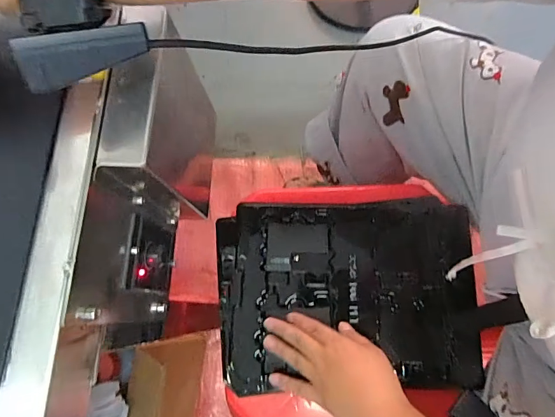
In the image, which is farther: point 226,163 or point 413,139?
point 226,163

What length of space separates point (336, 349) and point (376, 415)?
76mm

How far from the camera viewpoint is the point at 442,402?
16.87 inches

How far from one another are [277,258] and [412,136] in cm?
24.6

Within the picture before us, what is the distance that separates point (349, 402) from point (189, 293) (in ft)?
2.203

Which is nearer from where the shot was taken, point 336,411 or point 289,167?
point 336,411

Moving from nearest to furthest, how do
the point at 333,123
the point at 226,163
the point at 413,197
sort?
the point at 413,197 → the point at 333,123 → the point at 226,163

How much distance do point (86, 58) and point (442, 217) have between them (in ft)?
1.381

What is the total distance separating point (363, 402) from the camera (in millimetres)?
350

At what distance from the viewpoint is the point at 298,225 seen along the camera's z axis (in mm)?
509

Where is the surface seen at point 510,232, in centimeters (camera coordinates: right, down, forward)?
(12.5, 1.3, 20.7)

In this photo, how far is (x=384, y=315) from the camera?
1.552 ft

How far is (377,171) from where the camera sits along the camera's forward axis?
2.054 feet

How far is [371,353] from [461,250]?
186mm

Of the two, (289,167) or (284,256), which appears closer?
(284,256)

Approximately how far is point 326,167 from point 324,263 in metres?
0.253

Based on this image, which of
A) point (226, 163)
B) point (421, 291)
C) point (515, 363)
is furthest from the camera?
point (226, 163)

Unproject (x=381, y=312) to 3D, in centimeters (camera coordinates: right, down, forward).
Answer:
(12.5, 12.4, 47.4)

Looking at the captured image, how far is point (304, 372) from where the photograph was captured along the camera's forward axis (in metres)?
0.416

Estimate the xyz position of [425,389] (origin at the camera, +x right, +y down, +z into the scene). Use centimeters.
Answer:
(16.9, 20.6, 45.0)

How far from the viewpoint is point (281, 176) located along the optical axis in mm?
1059

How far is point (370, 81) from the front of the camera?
0.560 metres

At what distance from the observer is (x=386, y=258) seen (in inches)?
19.36
